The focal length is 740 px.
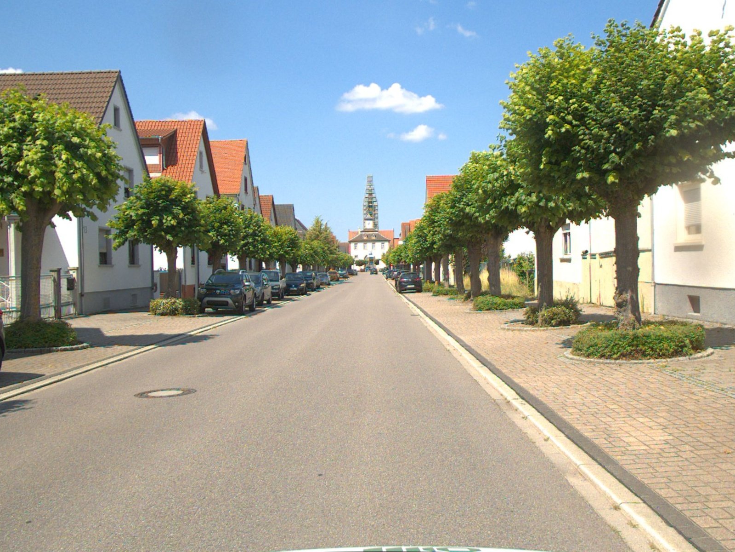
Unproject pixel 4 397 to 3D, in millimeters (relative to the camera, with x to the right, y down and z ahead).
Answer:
(-4762, 1516, 9836)

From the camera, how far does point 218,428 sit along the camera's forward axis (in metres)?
7.27

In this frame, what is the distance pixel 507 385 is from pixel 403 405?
1950 millimetres

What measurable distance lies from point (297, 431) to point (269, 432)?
0.27m

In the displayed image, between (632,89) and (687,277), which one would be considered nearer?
(632,89)

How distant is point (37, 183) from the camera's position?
591 inches

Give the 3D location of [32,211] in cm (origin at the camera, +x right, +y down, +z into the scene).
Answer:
(-716, -132, 1599)

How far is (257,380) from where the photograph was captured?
33.9 feet

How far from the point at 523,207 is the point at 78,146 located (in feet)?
32.1

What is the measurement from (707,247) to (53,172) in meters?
14.2

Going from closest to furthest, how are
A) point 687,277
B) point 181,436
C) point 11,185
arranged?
point 181,436 < point 11,185 < point 687,277

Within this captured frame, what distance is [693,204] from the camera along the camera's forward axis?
17672 millimetres

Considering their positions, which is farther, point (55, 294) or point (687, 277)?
point (55, 294)

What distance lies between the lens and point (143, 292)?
34.2 meters

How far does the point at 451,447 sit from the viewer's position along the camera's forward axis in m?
6.52

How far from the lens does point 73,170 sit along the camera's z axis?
15068 millimetres

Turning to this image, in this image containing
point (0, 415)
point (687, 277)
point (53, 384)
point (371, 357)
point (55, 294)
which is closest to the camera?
point (0, 415)

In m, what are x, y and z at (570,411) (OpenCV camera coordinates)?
(2.15, 1.36, 7.82)

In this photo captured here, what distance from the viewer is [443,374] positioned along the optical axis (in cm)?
1107

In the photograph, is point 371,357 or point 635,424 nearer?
point 635,424

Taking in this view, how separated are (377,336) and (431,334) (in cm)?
152

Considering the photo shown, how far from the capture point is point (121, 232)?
31.3 meters

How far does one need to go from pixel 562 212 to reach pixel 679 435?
1092 centimetres
